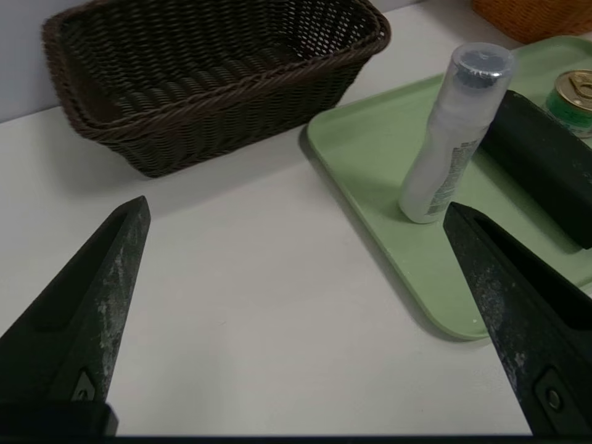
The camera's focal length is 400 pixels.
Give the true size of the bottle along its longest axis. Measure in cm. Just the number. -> 15.0
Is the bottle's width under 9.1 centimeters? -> Yes
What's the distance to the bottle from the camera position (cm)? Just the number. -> 26.8
